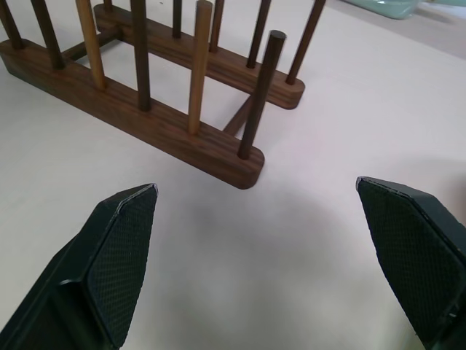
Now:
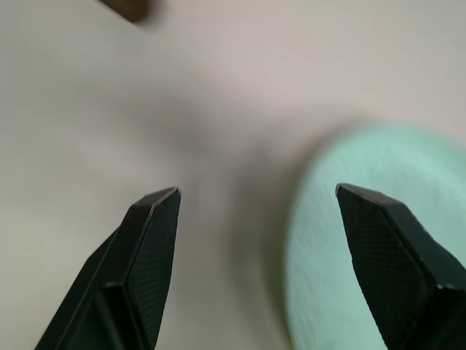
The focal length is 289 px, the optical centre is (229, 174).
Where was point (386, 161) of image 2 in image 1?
out of view
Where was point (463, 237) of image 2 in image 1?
out of view
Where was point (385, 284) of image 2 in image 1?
on the gripper
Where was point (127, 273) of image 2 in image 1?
on the gripper
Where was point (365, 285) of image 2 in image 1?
on the gripper
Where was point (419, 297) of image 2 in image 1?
on the gripper
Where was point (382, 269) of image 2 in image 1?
on the gripper
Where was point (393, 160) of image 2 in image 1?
out of view
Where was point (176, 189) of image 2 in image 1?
on the gripper
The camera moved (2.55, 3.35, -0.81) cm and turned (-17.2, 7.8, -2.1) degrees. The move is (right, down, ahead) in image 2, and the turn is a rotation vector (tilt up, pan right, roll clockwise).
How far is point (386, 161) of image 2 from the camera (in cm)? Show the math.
Match in image 1: out of view, so can't triangulate
Depth by eye ≈ 20.4 cm
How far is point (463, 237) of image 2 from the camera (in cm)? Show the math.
Match in image 1: out of view, so can't triangulate
Depth by eye ≈ 20.3 cm
